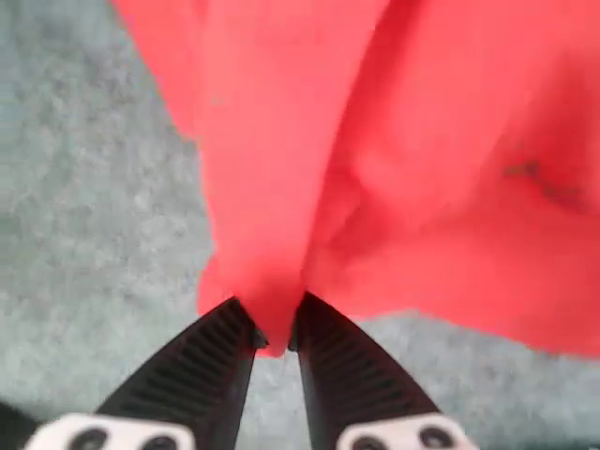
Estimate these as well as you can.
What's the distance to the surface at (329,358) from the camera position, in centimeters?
Approx. 10.1cm
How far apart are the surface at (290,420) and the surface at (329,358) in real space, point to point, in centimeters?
Approx. 15.9cm
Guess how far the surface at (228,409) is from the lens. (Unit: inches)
Approx. 3.5in
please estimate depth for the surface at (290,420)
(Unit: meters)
Approx. 0.239m
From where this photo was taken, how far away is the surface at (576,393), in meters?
Approx. 0.212m
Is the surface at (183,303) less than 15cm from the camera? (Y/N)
N
